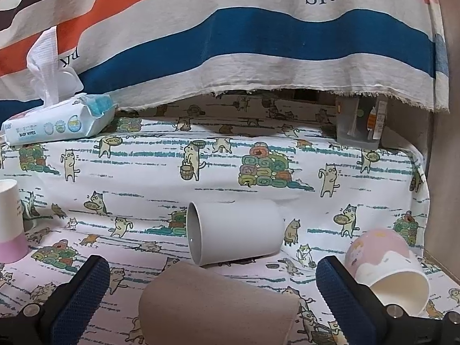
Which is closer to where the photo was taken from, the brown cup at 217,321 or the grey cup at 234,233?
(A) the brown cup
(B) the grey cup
(A)
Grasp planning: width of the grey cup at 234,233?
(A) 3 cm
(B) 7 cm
(B)
